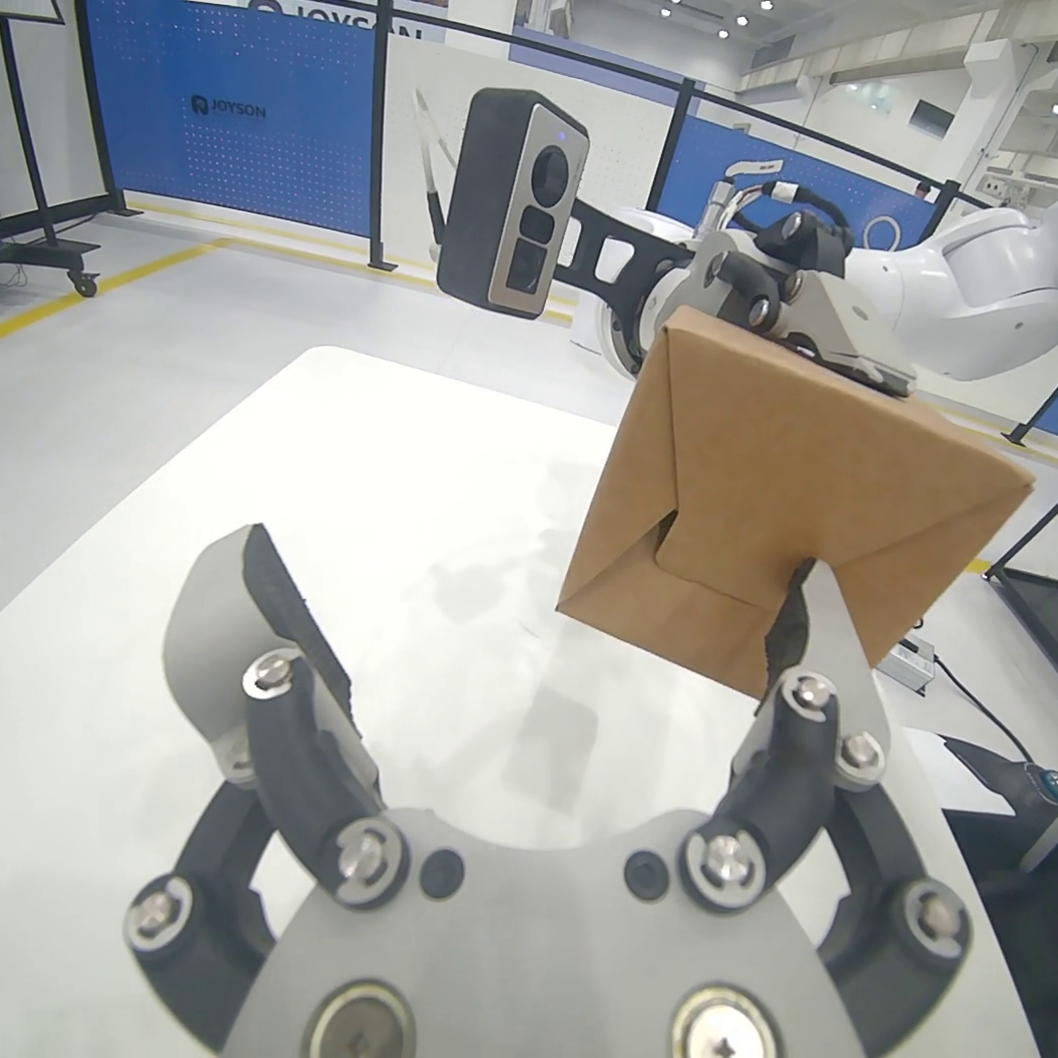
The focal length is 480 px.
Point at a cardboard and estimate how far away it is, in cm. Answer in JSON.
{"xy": [750, 461], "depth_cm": 10.8}
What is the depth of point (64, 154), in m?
2.036
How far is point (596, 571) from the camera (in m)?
0.133
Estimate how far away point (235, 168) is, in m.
2.353
